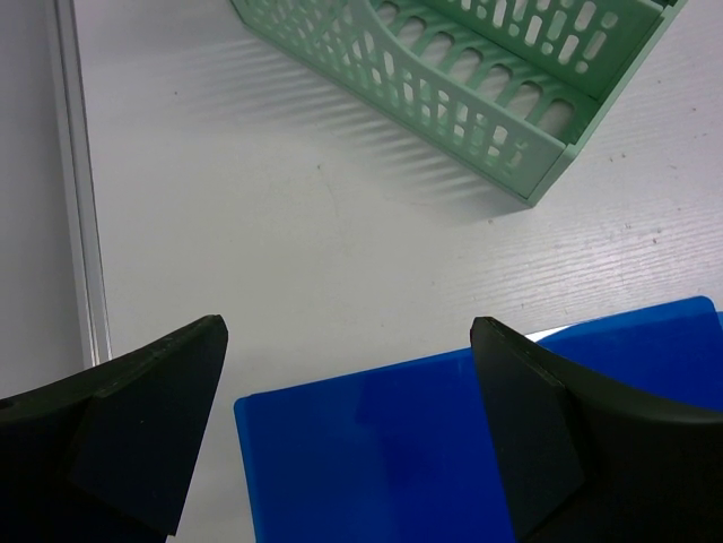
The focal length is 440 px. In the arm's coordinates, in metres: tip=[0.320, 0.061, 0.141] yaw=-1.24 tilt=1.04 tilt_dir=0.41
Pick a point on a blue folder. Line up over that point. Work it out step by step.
Blue folder: pixel (377, 455)
Going straight down, the gripper lands at: (388, 335)
Error right in the picture ~ -0.008 m
Error up in the picture ~ -0.076 m
Picture right, in the arm's axes = (cos(yaw), sin(yaw)) = (cos(-1.24), sin(-1.24)) = (0.325, -0.946)
Picture up, in the arm's axes = (-sin(yaw), cos(yaw)) = (0.946, 0.325)
Move = error right * picture right + error up * picture up = -0.008 * (0.325, -0.946) + (-0.076) * (0.946, 0.325) = (-0.074, -0.017) m
Goal = tip + move = (0.320, 0.061) + (-0.074, -0.017) = (0.246, 0.044) m
Distance to move = sqrt((-0.074)**2 + (-0.017)**2) = 0.076 m
Lined up before the move (within 0.02 m)? 0.076 >= 0.02, so no
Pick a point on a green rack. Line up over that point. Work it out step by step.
Green rack: pixel (508, 84)
Going straight down, the gripper lands at: (388, 335)
Error right in the picture ~ 0.085 m
Error up in the picture ~ 0.163 m
Picture right, in the arm's axes = (cos(yaw), sin(yaw)) = (cos(-1.24), sin(-1.24)) = (0.325, -0.946)
Picture up, in the arm's axes = (-sin(yaw), cos(yaw)) = (0.946, 0.325)
Move = error right * picture right + error up * picture up = 0.085 * (0.325, -0.946) + 0.163 * (0.946, 0.325) = (0.182, -0.027) m
Goal = tip + move = (0.320, 0.061) + (0.182, -0.027) = (0.502, 0.034) m
Distance to move = sqrt(0.182**2 + (-0.027)**2) = 0.184 m
Lined up before the move (within 0.02 m)? 0.184 >= 0.02, so no
